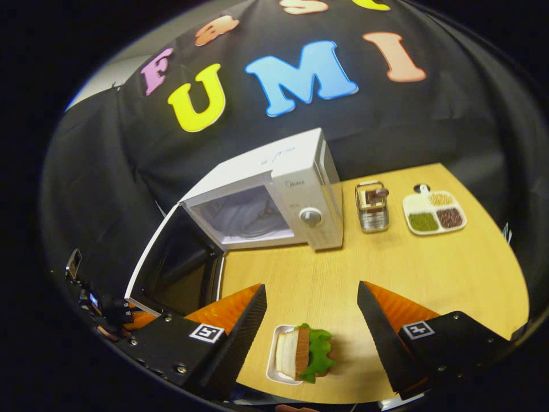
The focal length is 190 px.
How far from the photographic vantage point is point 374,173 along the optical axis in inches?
23.06

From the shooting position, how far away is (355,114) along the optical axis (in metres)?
0.49

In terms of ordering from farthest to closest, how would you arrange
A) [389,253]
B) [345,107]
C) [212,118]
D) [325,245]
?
[212,118] → [345,107] → [325,245] → [389,253]

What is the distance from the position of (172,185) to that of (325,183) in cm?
78.9

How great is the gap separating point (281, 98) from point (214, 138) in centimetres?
30.1

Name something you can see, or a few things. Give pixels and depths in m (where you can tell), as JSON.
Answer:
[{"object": "sandwich", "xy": [305, 360]}, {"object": "counter", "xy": [401, 275], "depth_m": 0.263}, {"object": "microwave", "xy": [285, 189], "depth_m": 0.331}]

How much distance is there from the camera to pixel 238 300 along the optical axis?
0.11m

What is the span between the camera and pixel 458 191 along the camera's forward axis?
0.33 metres

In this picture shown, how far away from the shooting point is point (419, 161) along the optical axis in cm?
49.6

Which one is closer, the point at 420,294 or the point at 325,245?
the point at 420,294

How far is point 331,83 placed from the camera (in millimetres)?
444

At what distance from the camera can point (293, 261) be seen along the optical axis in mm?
426

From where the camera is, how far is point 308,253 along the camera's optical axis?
1.403ft

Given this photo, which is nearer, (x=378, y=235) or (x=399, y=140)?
(x=378, y=235)

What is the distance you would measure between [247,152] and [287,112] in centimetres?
21.0

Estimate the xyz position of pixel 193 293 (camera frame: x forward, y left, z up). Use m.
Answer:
(0.415, 0.237, -0.262)

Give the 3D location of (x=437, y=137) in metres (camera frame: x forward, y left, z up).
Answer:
(0.415, -0.563, 0.297)

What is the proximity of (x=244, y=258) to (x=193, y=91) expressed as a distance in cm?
72.0
